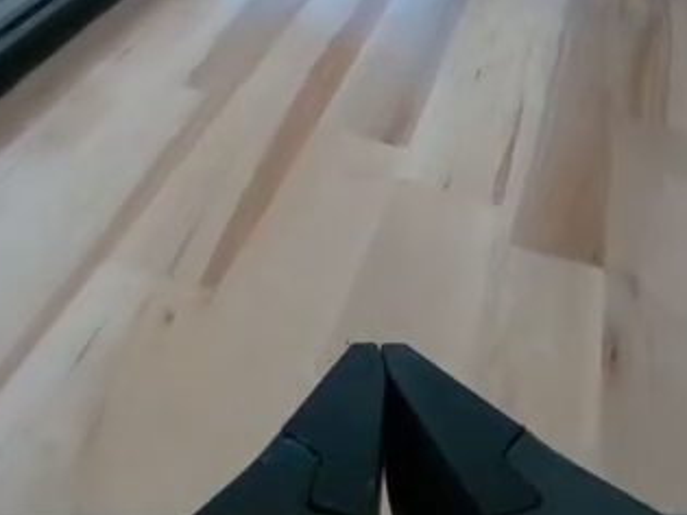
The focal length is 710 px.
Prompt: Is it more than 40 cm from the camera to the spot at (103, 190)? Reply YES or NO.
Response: NO.

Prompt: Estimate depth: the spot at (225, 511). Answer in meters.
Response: 0.057 m.

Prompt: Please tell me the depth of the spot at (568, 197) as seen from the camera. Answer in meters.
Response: 0.310 m.

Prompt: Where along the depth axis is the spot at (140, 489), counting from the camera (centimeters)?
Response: 19.8 cm.

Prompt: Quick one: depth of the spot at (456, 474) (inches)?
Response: 2.6 in.

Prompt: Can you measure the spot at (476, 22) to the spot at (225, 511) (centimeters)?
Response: 40.7 cm.

